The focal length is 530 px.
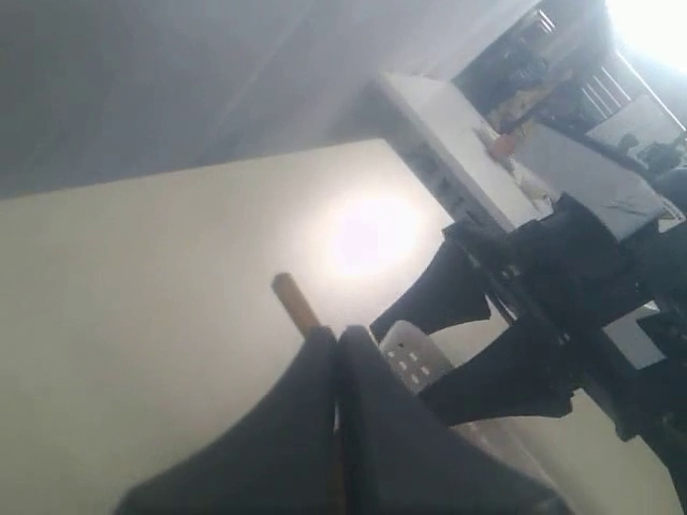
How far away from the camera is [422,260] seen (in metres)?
0.66

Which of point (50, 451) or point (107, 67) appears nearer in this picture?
point (50, 451)

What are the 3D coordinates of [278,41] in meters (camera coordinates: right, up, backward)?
(-0.102, 0.311, -0.856)

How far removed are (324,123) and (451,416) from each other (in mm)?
1086

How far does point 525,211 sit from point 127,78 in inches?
43.32

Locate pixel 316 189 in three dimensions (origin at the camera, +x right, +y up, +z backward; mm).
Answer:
(-27, 47, -559)

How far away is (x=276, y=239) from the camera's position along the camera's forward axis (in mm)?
434

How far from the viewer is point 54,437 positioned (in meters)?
0.22

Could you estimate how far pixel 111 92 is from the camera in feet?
2.25

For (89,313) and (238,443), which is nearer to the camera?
(238,443)

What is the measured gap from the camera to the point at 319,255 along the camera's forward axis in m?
0.47

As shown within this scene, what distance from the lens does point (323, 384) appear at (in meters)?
0.09

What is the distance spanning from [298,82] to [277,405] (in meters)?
0.98

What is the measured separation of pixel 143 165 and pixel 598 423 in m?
0.78

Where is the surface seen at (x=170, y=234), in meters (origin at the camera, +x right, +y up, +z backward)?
(-0.112, 0.000, -0.345)

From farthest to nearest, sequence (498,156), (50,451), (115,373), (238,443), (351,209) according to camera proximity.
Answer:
1. (498,156)
2. (351,209)
3. (115,373)
4. (50,451)
5. (238,443)

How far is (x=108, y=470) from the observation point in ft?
0.73

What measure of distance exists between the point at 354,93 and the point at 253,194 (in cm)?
85.5

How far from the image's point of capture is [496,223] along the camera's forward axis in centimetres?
119.8

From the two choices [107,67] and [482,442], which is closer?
[482,442]

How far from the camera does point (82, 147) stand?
2.390 feet

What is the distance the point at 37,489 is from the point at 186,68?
64.9 cm

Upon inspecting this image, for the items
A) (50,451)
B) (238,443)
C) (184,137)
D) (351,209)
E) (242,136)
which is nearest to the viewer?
(238,443)
